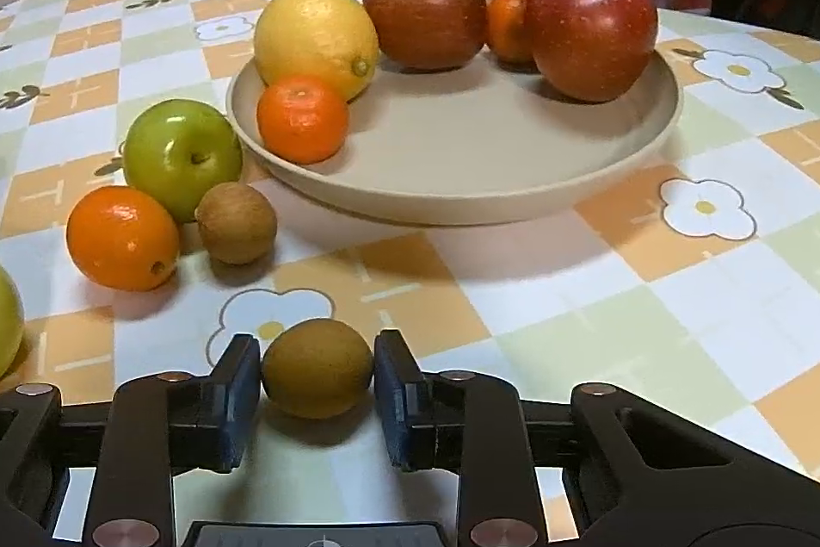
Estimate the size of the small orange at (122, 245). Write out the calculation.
Actual size ≈ 3.5 cm
Opposite edges: (122, 186), (122, 289)
Size in the image = 289 - 186 = 103 px
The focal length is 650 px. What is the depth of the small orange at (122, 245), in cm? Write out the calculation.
Depth = focal length × actual size / size in the image = 650 × 3.5 / 103 = 22.1 cm
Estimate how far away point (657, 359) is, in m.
0.161
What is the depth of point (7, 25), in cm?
53.0
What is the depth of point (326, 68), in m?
0.265
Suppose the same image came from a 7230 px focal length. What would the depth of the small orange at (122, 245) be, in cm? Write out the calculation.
Depth = focal length × actual size / size in the image = 7230 × 3.5 / 103 = 245.7 cm
